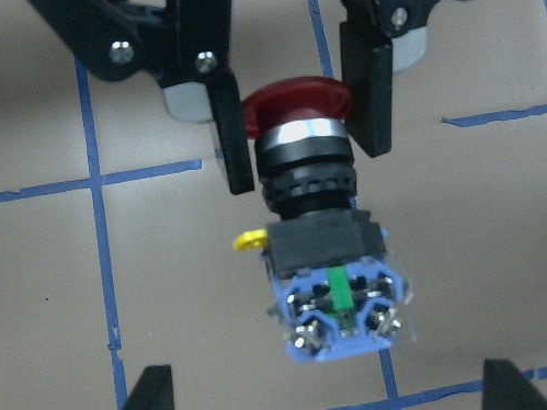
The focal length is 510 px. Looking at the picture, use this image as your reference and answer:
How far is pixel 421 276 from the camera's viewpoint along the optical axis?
0.474 metres

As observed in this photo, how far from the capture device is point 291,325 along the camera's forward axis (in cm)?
13.5

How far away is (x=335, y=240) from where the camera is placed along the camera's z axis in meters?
0.137

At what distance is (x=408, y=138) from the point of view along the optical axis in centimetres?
49.1

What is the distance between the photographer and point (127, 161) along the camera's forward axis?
0.492m

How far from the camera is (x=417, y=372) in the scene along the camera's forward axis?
1.517ft

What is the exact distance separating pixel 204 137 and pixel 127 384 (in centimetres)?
23.6

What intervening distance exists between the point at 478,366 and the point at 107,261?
353 mm

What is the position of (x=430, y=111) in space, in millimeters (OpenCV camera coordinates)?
(154, -92, 495)

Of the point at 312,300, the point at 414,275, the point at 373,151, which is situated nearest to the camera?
the point at 312,300

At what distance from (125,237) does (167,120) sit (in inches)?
4.69

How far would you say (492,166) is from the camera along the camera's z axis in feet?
1.597

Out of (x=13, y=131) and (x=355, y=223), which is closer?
(x=355, y=223)

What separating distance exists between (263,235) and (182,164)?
1.189 ft

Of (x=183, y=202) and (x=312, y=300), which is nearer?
(x=312, y=300)

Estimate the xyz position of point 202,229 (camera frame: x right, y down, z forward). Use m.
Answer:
(-0.067, 0.023, 0.482)

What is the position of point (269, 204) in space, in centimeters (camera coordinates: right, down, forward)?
(-0.1, 0.0, 15.0)

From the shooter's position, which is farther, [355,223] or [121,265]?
[121,265]

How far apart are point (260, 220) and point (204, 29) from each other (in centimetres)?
37.0

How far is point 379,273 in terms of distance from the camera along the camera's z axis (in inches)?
5.49

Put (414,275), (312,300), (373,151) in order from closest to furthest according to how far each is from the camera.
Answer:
(312,300)
(373,151)
(414,275)

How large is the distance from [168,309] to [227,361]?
7.1 centimetres

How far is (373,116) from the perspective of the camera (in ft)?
0.492
